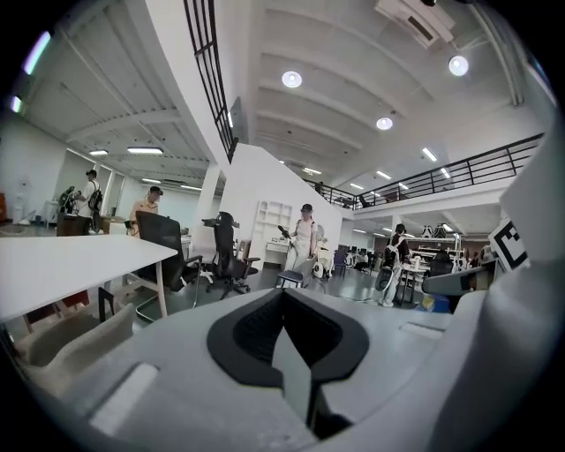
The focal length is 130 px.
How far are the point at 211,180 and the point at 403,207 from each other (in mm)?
5925

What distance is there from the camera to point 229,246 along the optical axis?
5.001ft

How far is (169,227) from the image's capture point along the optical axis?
80.9cm

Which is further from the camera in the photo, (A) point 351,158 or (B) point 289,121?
(A) point 351,158

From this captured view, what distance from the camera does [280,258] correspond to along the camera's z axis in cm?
389.8

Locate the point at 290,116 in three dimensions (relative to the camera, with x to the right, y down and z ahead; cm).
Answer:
(46.6, -460.8, 477.6)

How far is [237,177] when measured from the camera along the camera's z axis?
3.781 m

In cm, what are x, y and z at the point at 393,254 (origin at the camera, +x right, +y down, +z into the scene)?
(184.4, 49.6, 177.2)

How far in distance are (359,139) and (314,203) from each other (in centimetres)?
421.0

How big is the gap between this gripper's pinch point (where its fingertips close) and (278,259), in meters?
3.911

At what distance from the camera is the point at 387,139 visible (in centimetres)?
428.7

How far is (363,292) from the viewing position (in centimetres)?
268.5

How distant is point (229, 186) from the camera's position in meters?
3.741

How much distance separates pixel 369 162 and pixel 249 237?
23.367 ft

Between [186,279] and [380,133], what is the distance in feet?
24.347

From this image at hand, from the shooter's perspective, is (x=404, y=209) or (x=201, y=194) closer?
(x=201, y=194)

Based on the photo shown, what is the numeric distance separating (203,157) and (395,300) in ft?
18.888

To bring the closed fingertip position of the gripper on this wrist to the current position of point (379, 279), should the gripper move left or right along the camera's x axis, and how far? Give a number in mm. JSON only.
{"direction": "right", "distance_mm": 1739}

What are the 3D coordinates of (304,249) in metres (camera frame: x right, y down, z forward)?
(0.427, 0.444, 2.321)

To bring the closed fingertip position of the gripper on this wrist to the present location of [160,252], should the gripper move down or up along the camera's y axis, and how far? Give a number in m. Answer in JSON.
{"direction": "down", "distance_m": 0.136}

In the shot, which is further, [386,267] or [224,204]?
[224,204]

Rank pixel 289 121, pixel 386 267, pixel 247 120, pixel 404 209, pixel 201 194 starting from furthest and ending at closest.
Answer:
pixel 289 121 > pixel 247 120 > pixel 404 209 > pixel 201 194 > pixel 386 267

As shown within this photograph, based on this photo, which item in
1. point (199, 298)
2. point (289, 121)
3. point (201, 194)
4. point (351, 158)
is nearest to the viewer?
point (199, 298)

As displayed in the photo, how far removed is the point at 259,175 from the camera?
152.41 inches

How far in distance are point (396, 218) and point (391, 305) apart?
3.374 metres

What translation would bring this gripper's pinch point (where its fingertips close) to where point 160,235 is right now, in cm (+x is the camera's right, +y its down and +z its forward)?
(-92.2, 3.1, 71.2)

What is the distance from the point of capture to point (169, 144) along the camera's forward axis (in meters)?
2.378
